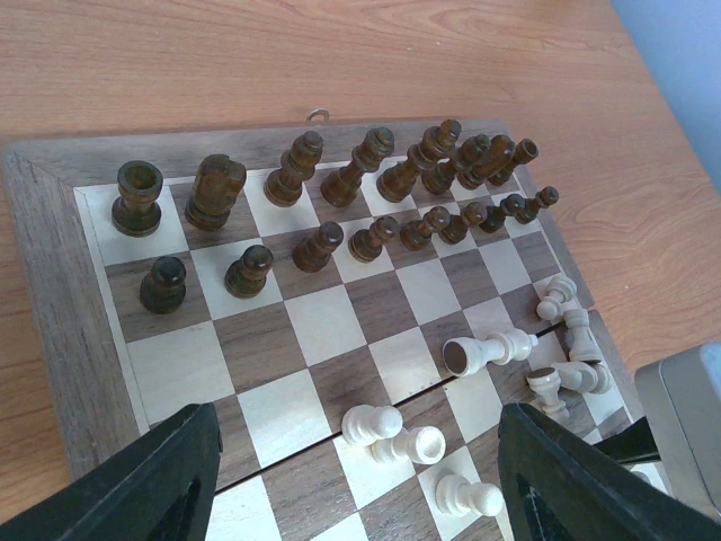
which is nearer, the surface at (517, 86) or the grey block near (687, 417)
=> The grey block near (687, 417)
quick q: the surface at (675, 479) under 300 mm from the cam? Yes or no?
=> Yes
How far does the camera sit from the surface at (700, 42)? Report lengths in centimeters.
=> Approx. 55.2 cm
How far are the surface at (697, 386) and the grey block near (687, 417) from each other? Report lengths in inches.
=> Approx. 0.3 in
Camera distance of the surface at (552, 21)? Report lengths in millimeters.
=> Approx. 462 mm
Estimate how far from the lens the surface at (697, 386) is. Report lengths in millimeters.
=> Approx. 110 mm
